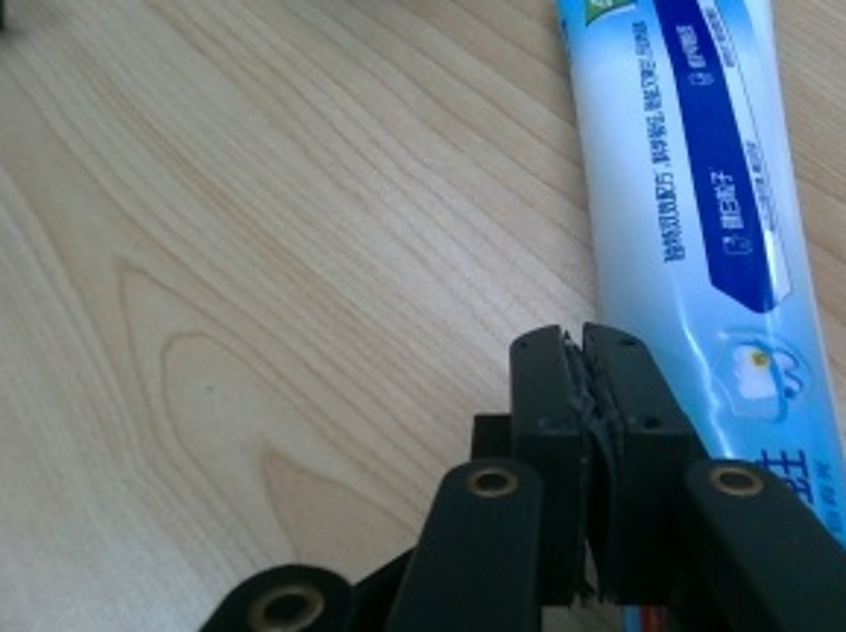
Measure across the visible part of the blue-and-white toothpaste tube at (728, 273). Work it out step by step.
Actual span ≈ 3.8 cm
Opposite edges: (600, 295), (805, 260)
Apparent span = √((805 - 600)² + (295 - 260)²) = 208 px
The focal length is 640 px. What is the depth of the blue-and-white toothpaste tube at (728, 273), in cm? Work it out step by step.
Depth = focal length × actual span / apparent span = 640 × 3.8 / 208 = 11.7 cm
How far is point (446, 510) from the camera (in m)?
0.065
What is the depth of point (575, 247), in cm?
15.3
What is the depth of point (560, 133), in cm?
16.8
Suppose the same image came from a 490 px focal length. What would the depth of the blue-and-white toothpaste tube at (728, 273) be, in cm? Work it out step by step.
Depth = focal length × actual span / apparent span = 490 × 3.8 / 208 = 9.0 cm
